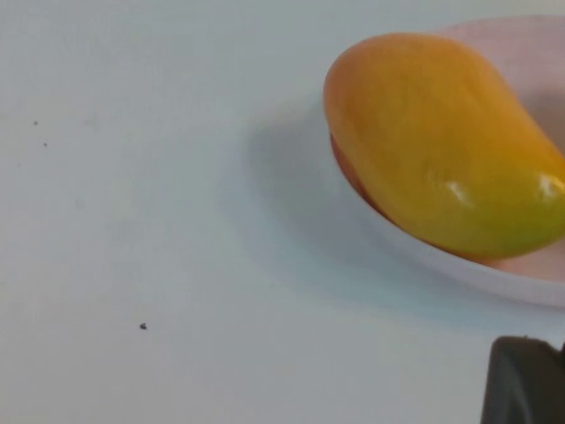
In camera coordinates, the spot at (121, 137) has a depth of 38.0 centimetres.
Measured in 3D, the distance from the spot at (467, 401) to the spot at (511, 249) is 5.3 centimetres.
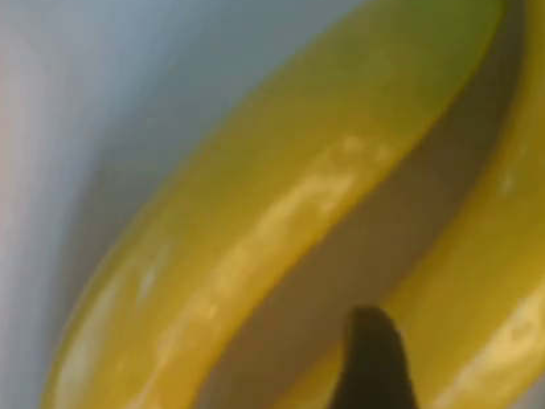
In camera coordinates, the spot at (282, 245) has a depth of 18.0 centimetres.
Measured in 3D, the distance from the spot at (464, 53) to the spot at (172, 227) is 7.5 centimetres.
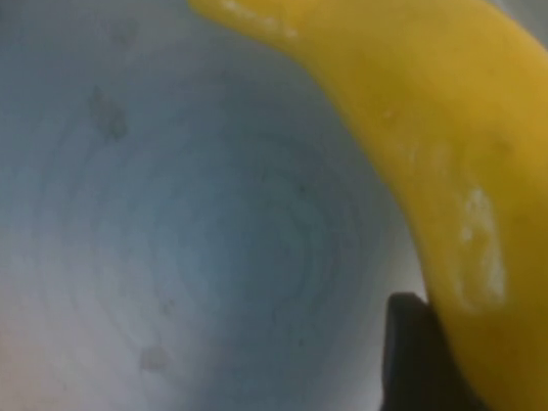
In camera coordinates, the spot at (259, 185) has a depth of 17.5 centimetres.
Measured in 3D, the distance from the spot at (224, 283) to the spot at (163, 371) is 3.3 centimetres.
